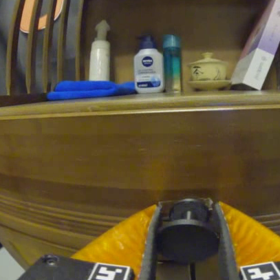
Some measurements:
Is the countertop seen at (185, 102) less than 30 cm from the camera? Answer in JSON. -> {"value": true}
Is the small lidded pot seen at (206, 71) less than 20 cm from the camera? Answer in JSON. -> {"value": false}
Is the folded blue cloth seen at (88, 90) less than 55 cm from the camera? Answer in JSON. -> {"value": true}
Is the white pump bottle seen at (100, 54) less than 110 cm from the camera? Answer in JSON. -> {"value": true}
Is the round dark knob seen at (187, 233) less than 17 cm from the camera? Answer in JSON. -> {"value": true}
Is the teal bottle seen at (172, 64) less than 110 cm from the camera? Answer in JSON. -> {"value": true}
